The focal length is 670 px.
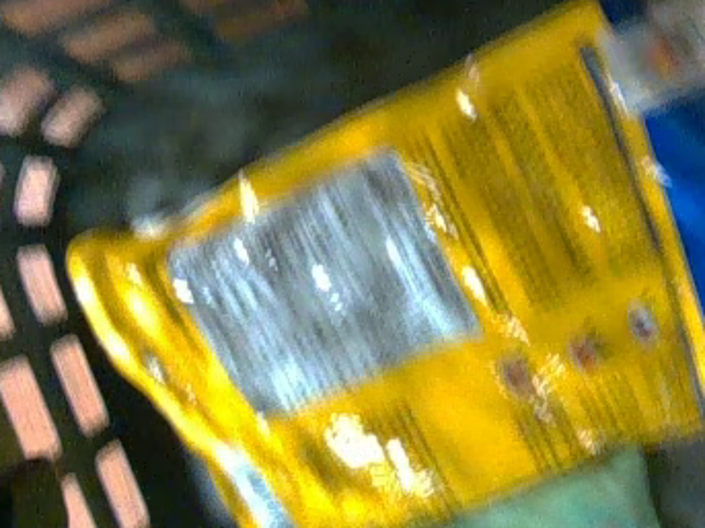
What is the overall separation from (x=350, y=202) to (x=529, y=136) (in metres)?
0.046

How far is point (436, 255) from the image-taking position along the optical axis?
0.166m

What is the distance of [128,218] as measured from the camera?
224 millimetres

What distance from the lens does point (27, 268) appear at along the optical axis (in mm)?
197

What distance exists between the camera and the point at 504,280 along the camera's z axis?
166 millimetres

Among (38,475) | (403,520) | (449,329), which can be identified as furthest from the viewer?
(403,520)

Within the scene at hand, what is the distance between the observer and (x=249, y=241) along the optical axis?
6.82 inches

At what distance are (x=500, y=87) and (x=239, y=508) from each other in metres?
0.141

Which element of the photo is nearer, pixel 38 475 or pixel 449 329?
pixel 38 475

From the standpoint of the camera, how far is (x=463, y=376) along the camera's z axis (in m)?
0.178

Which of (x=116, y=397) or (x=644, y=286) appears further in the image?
(x=116, y=397)

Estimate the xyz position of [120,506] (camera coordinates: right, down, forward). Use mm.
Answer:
(-69, 72, 204)

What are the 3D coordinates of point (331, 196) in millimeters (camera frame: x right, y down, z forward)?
(-5, -17, 166)

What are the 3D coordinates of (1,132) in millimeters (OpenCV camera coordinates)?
(-91, -34, 178)

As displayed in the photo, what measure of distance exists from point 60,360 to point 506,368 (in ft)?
0.420

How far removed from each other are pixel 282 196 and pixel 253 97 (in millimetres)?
57

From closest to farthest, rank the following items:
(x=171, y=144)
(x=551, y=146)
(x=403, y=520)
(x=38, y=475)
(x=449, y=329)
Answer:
(x=38, y=475) < (x=551, y=146) < (x=449, y=329) < (x=403, y=520) < (x=171, y=144)

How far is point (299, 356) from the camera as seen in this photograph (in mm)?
180

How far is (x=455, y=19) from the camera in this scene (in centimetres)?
20.0

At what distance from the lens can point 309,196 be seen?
0.168m

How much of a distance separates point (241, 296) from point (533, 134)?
8.4 centimetres

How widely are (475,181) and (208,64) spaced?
94 millimetres

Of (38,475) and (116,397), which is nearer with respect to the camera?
(38,475)
